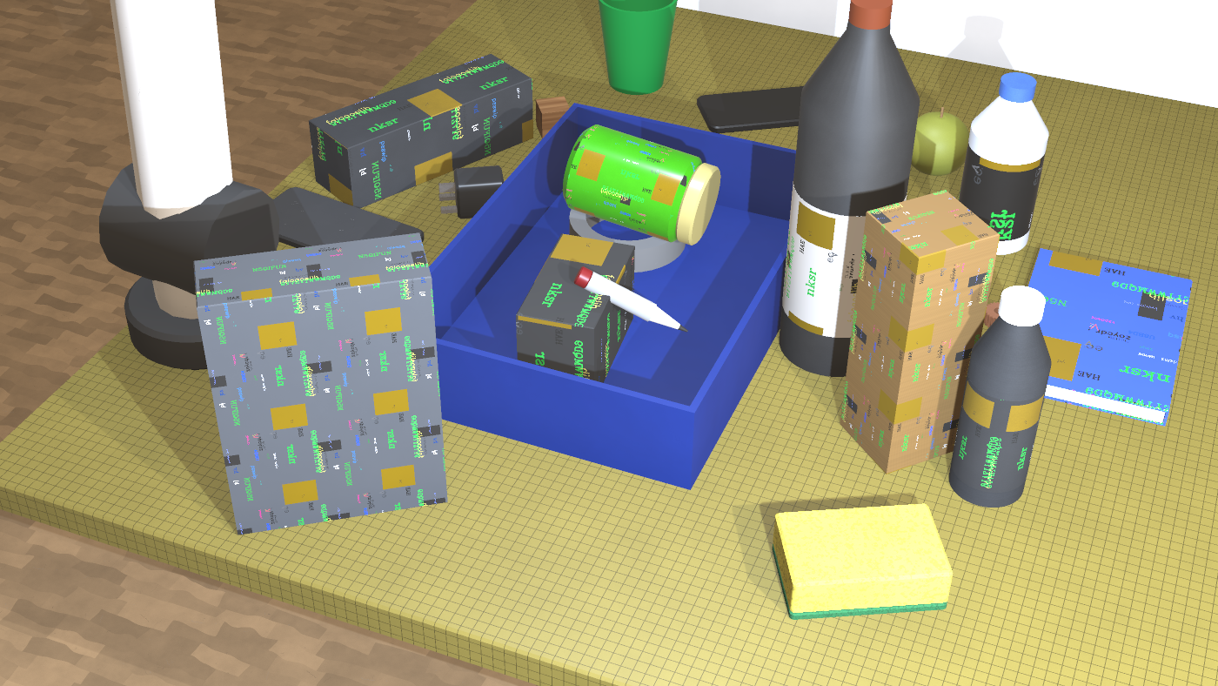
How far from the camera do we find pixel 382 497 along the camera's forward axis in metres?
1.18

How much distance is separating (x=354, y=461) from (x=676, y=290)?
0.37 meters

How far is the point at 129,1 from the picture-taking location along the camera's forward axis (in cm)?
116.0

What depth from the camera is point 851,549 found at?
1110 mm

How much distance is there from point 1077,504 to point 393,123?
0.70m

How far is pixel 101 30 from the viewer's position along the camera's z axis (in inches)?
149.19

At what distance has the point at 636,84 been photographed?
1.68 m

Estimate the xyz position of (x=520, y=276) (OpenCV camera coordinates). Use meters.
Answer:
(-0.077, -0.058, 1.420)

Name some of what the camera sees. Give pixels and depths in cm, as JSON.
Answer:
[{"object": "bottle", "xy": [1006, 162], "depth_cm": 139.9}, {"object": "marker", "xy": [625, 298], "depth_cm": 127.1}]

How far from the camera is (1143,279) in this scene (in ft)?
4.61

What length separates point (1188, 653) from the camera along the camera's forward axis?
108.5 cm

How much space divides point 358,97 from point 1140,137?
7.301 ft

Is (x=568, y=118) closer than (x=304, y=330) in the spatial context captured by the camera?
No

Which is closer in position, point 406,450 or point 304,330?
point 304,330

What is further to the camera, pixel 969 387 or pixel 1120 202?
pixel 1120 202

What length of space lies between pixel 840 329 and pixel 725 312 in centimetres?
12.7

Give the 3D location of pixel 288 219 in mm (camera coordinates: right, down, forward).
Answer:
(-293, -112, 1478)

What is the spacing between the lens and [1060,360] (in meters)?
1.31
